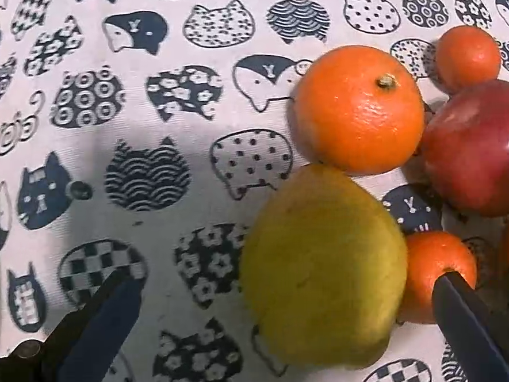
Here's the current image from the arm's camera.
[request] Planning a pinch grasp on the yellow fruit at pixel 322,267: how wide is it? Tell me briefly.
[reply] The yellow fruit at pixel 322,267: about 2.3 inches.
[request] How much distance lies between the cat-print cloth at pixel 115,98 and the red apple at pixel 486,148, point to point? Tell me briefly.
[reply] Straight line: 6.9 inches.
